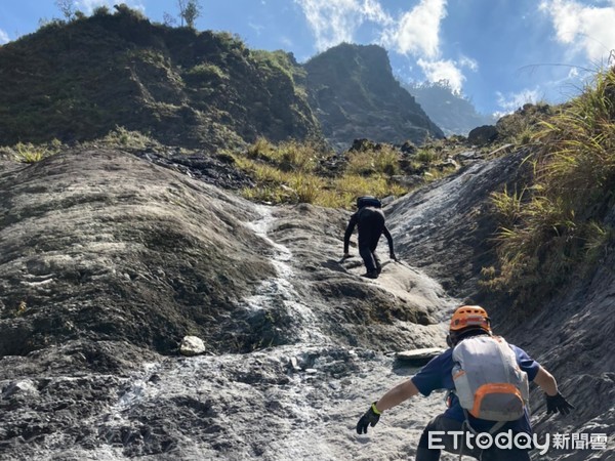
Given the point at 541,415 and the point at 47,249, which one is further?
the point at 47,249

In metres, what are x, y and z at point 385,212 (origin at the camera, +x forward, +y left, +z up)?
(12.59, -1.86, 0.43)

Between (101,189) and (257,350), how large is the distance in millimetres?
3786

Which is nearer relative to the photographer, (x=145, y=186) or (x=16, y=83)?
(x=145, y=186)

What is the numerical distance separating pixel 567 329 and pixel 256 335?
2.93 m

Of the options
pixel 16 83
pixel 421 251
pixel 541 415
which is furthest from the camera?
pixel 16 83

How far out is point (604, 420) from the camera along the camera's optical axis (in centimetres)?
325

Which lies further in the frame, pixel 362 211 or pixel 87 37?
pixel 87 37

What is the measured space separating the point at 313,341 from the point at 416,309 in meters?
1.79

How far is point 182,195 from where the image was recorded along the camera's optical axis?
8305 mm

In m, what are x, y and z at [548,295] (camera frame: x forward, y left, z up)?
(5.69, -2.58, -0.70)

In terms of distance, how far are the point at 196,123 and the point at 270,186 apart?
676 inches

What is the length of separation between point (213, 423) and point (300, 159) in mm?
13755

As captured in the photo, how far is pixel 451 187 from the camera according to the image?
36.4 feet

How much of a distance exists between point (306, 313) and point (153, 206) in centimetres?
278

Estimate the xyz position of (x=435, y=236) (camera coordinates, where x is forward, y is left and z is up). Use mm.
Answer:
(9516, -2286, -101)

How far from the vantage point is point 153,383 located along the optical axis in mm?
4434

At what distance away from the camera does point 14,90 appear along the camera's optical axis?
26250mm

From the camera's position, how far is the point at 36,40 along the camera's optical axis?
30984 mm

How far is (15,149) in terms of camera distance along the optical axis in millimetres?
18422

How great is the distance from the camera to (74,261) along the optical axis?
222 inches

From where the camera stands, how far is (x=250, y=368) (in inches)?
194

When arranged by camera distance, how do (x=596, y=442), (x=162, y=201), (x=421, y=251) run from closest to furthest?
(x=596, y=442) < (x=162, y=201) < (x=421, y=251)
